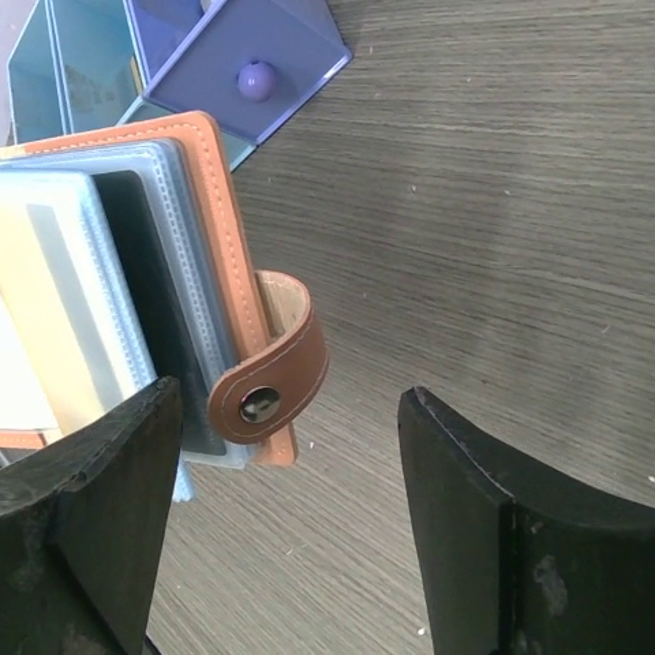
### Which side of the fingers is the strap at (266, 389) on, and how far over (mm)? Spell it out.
Left: five millimetres.

